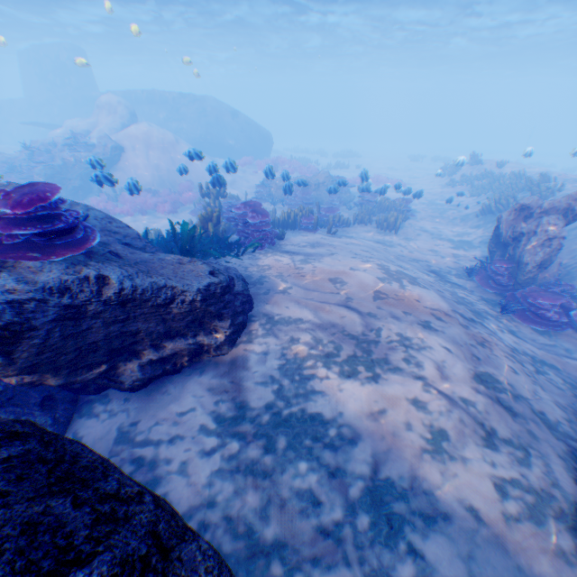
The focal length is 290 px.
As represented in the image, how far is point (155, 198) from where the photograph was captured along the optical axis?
16625 millimetres

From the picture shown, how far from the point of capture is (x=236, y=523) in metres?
2.50

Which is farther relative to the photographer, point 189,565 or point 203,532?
point 203,532

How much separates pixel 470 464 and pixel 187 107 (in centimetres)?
3398

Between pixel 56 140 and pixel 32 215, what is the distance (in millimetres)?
22117

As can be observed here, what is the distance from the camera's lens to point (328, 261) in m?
7.04

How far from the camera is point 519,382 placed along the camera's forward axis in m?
4.42

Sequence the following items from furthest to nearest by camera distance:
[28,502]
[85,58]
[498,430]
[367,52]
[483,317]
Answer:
1. [367,52]
2. [85,58]
3. [483,317]
4. [498,430]
5. [28,502]

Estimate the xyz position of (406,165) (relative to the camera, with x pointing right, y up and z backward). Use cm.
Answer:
(1362, 1425, -3341)

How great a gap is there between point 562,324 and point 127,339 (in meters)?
9.66

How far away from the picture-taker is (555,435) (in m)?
3.69

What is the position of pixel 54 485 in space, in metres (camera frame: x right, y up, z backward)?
(-1.13, -0.95, -1.39)

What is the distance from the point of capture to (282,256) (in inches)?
297

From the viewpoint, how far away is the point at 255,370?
3941 millimetres

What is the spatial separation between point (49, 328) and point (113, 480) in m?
1.91

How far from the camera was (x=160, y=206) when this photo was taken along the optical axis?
52.7 feet

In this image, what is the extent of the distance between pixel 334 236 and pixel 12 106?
1720 inches

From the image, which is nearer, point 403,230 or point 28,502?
point 28,502

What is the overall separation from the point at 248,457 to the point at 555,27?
45.3m

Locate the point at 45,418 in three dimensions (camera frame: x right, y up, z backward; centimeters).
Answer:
(-284, -152, -337)

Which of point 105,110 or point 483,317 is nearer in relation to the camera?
point 483,317

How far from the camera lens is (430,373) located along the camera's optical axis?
12.8 feet

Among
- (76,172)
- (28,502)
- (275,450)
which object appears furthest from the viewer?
(76,172)
